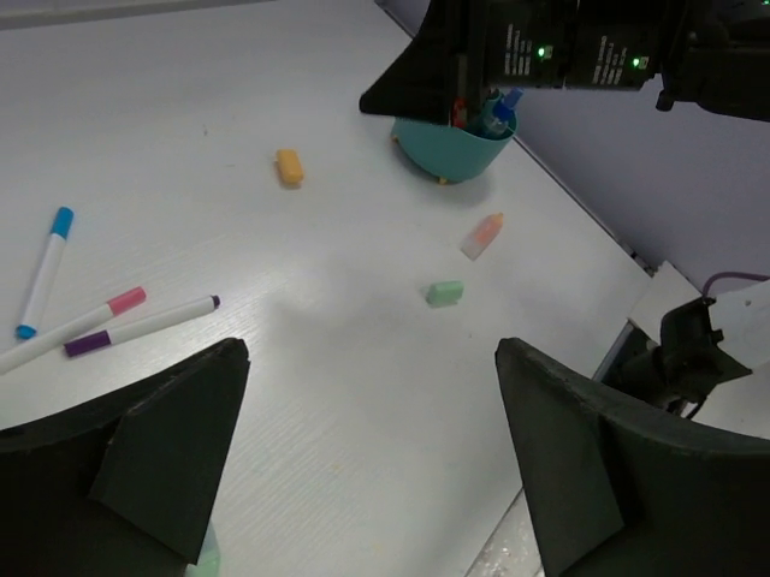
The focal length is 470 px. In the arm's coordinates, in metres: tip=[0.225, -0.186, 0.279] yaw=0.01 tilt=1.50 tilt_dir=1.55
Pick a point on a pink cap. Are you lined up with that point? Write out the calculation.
Pink cap: pixel (135, 297)
Where the gripper would land if it went straight down: (247, 503)
Error right in the image ≈ -0.119 m
Error up in the image ≈ 0.149 m
Image right, in the arm's axes = (cos(yaw), sin(yaw)) = (cos(0.01), sin(0.01)) = (1.000, 0.010)
Image up, in the arm's axes = (-sin(yaw), cos(yaw)) = (-0.010, 1.000)
Move = error right × image right + error up × image up = -0.119 × (1.000, 0.010) + 0.149 × (-0.010, 1.000) = (-0.120, 0.148) m
New position = tip + move = (0.225, -0.186) + (-0.120, 0.148) = (0.105, -0.038) m
Length of the move = √((-0.120)² + 0.148²) = 0.191 m
Lined up (within 0.02 m)? 0.191 ≥ 0.02, so no
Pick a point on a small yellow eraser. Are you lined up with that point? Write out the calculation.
Small yellow eraser: pixel (290, 168)
Where the gripper would land if it went straight down: (247, 503)
Error right in the image ≈ -0.012 m (as if seen from straight overhead; perspective puts the point's pixel right of the landing spot)
Error up in the image ≈ 0.342 m
Image right, in the arm's axes = (cos(yaw), sin(yaw)) = (cos(0.01), sin(0.01)) = (1.000, 0.010)
Image up, in the arm's axes = (-sin(yaw), cos(yaw)) = (-0.010, 1.000)
Move = error right × image right + error up × image up = -0.012 × (1.000, 0.010) + 0.342 × (-0.010, 1.000) = (-0.015, 0.342) m
New position = tip + move = (0.225, -0.186) + (-0.015, 0.342) = (0.210, 0.156) m
Length of the move = √((-0.015)² + 0.342²) = 0.342 m
Lined up (within 0.02 m)? 0.342 ≥ 0.02, so no
